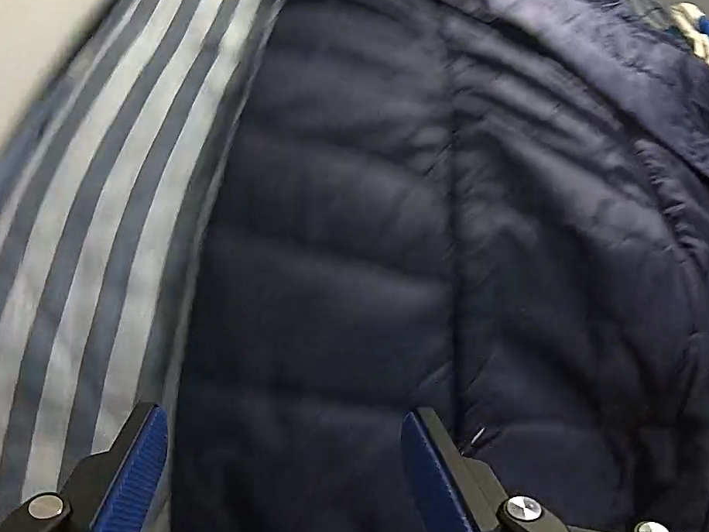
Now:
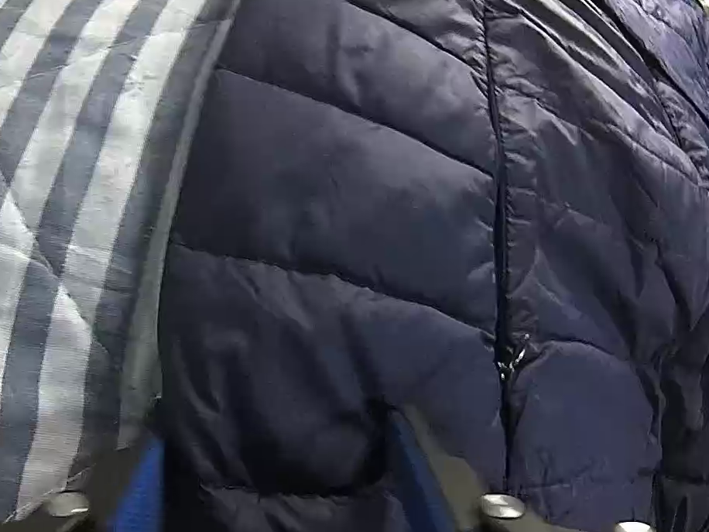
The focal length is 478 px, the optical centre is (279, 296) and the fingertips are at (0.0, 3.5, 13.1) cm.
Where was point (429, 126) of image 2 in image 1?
[392, 252]
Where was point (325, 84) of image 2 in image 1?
[297, 234]
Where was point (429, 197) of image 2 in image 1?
[390, 316]
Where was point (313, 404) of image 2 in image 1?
[296, 496]
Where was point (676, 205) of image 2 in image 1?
[636, 281]
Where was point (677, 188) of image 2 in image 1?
[638, 264]
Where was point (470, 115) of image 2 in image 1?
[431, 233]
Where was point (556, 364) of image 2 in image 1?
[512, 444]
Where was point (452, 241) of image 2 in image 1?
[412, 351]
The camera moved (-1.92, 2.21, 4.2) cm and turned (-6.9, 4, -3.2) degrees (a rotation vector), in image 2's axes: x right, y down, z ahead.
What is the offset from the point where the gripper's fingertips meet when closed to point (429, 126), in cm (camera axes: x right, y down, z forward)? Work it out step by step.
Match in image 1: (392, 252)
Lens distortion: too large to triangulate
Estimated depth ≈ 14.9 cm
Right of the camera ≈ 5.1 cm
Down from the camera ≈ -5.7 cm
From the fingertips = (right, down, depth) - fingertips = (5.1, -5.7, 14.9) - (0.0, 3.5, 13.1) = (5.1, -9.2, 1.8) cm
Between the fingers? no
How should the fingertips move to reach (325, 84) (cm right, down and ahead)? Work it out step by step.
Match in image 1: (297, 234)
Lens distortion: too large to triangulate
Estimated depth ≈ 14.1 cm
Right of the camera ≈ 1.4 cm
Down from the camera ≈ -6.7 cm
From the fingertips = (right, down, depth) - fingertips = (1.4, -6.7, 14.1) - (0.0, 3.5, 13.1) = (1.4, -10.2, 1.0) cm
Between the fingers? no
